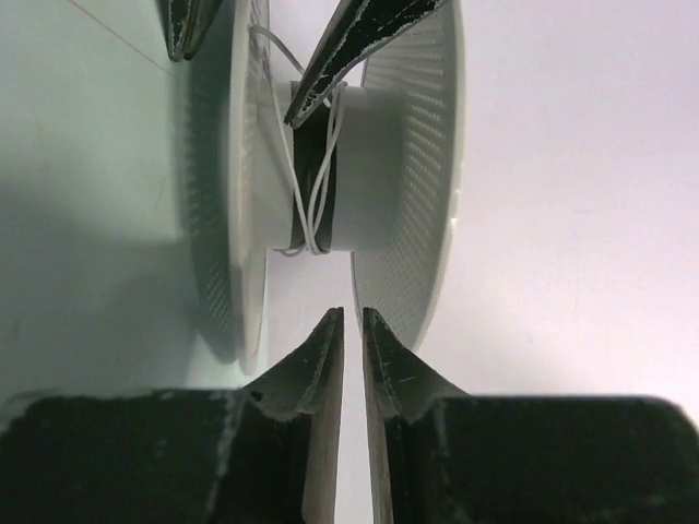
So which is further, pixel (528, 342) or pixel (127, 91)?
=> Farther: pixel (528, 342)
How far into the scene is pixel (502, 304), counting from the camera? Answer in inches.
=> That's 14.4 inches.
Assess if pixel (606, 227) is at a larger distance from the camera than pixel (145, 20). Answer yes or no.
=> Yes
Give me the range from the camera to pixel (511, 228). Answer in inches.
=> I'd say 14.1 inches.
